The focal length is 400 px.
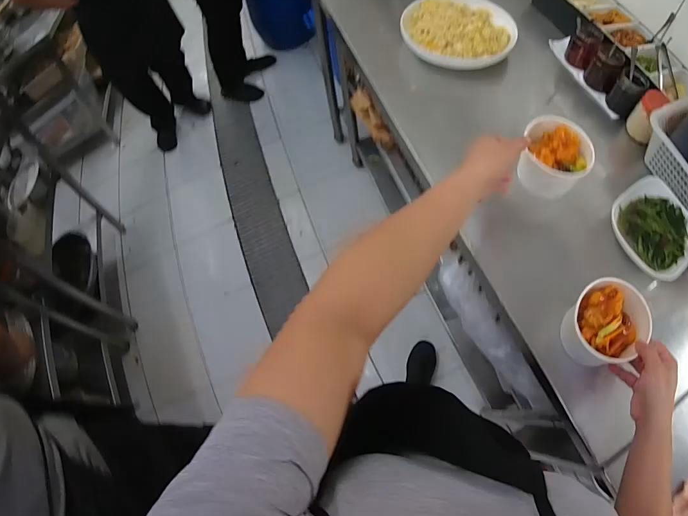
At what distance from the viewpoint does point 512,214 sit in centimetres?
55.4

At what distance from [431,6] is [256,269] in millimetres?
1149

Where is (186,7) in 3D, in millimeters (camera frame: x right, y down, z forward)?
(-772, -1026, 1378)

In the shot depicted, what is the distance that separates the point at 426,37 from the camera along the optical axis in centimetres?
65.1

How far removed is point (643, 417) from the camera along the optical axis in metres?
0.324

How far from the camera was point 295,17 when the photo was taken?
1760 mm

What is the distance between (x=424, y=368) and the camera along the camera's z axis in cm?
124.7

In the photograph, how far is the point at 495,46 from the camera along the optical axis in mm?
631

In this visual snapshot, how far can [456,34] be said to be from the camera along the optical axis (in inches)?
24.67

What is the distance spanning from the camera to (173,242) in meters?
1.622

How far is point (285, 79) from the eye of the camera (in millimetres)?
1975

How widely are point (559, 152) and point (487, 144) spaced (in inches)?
6.37

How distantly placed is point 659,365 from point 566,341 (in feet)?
0.473

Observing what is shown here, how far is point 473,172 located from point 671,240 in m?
0.365

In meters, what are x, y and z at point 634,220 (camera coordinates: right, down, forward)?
(0.430, -0.052, 0.474)

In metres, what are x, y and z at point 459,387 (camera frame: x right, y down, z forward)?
(0.379, 0.454, 1.277)

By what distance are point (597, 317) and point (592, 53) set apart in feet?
1.779
